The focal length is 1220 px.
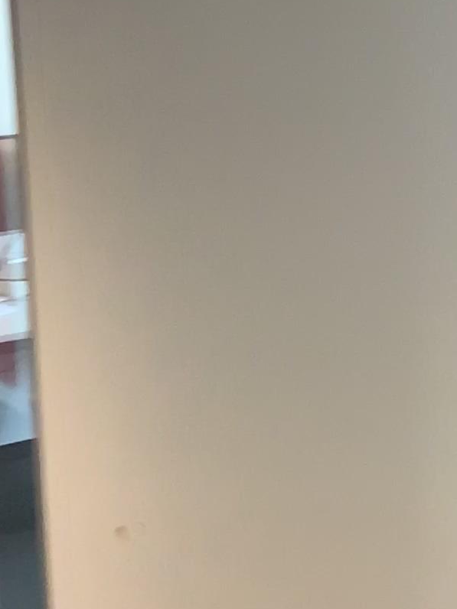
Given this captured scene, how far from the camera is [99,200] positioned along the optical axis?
1390mm

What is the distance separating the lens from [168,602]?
4.58 feet

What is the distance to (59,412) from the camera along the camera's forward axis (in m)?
1.57

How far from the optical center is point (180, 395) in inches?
51.1

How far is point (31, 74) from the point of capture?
1.50 metres

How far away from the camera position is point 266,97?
109 centimetres

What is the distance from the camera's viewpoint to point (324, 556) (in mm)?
1118

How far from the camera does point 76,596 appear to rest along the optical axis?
5.30ft

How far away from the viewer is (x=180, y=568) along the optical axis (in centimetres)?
136

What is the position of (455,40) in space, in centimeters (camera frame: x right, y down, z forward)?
(17, -19, 87)
